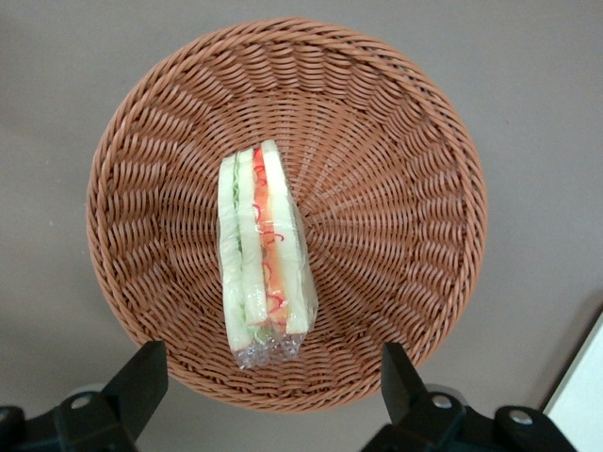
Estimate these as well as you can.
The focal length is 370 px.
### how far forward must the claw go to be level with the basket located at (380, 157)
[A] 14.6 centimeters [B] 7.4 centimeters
[A]

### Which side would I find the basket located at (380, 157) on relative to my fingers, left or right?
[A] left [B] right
[B]

